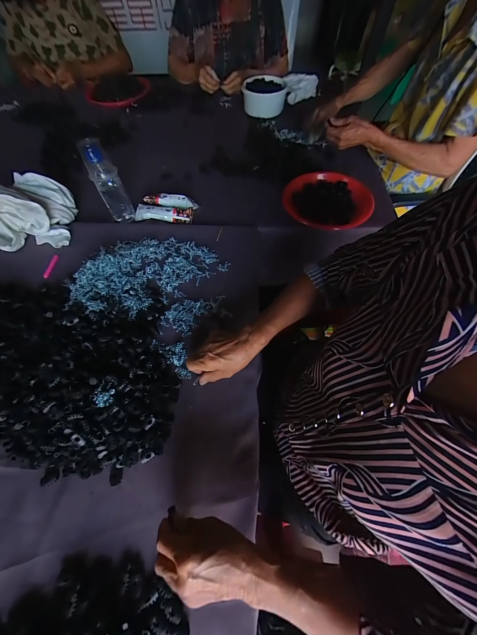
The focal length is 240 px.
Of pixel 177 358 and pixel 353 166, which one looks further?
pixel 353 166

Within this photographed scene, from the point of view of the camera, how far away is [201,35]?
960mm

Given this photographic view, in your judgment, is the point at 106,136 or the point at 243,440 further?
the point at 106,136

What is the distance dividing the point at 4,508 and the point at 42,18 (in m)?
1.86

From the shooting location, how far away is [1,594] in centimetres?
30.4

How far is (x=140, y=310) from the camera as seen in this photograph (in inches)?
19.63

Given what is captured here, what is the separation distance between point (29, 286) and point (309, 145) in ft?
2.94

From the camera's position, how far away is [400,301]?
24.3 centimetres

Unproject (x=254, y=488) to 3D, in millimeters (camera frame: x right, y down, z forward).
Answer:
(24, 254, 363)

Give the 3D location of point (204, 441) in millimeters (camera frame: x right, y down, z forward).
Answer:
(-54, 198, 391)

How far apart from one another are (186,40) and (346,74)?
5.595 ft

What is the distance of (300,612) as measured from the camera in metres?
0.25

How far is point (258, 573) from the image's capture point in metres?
0.25

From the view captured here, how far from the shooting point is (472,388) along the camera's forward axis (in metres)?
0.16

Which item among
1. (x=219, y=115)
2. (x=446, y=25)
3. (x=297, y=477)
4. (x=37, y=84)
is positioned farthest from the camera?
(x=37, y=84)

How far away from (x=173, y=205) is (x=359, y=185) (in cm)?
51.1

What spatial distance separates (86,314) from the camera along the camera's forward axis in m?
0.47

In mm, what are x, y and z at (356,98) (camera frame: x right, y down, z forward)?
(368, -681, 758)

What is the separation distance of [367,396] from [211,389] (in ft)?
0.84

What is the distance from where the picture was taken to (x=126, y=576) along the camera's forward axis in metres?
0.31

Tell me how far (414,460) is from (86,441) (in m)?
0.40

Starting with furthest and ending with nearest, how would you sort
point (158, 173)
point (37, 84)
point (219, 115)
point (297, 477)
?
point (37, 84), point (219, 115), point (158, 173), point (297, 477)

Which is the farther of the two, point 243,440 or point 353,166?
point 353,166
